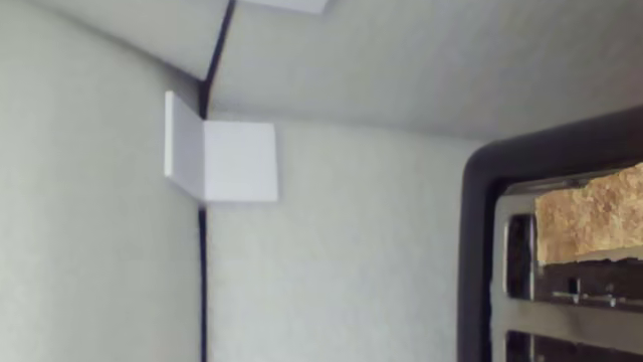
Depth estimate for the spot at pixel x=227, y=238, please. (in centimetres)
55.4cm
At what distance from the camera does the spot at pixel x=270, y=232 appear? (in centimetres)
56.8cm
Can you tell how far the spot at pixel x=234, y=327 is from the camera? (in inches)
21.0in
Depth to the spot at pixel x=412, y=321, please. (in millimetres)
575mm
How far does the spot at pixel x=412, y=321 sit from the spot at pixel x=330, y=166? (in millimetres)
140mm
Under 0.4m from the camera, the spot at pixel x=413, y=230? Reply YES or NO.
NO
